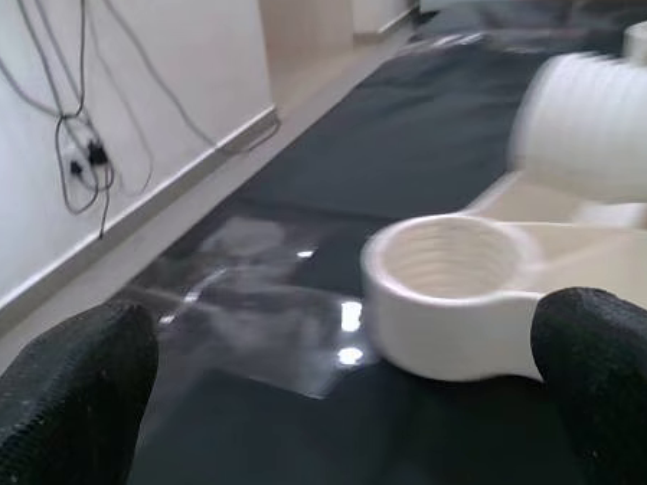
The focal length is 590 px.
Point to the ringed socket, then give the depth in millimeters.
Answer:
(456, 284), 211 millimeters

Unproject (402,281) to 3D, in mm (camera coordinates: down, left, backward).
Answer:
(14, -29, -215)

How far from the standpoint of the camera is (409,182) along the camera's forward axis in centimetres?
35.5

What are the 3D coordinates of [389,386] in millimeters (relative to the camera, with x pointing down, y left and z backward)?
(51, -23, -206)

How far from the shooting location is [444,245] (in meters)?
0.218

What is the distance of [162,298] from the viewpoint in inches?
10.51

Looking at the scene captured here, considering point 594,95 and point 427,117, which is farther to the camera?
point 427,117

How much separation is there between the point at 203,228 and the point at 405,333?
0.534 ft

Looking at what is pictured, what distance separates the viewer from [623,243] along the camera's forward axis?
200mm

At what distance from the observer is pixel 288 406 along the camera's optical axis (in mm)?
202

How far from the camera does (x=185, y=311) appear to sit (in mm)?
256

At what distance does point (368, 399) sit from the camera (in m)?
0.202

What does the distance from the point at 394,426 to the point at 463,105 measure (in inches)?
12.61

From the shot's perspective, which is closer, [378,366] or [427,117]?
[378,366]

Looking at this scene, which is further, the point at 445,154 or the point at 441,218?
the point at 445,154

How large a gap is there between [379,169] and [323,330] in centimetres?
16.2

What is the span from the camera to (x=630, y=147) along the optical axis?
0.640 ft
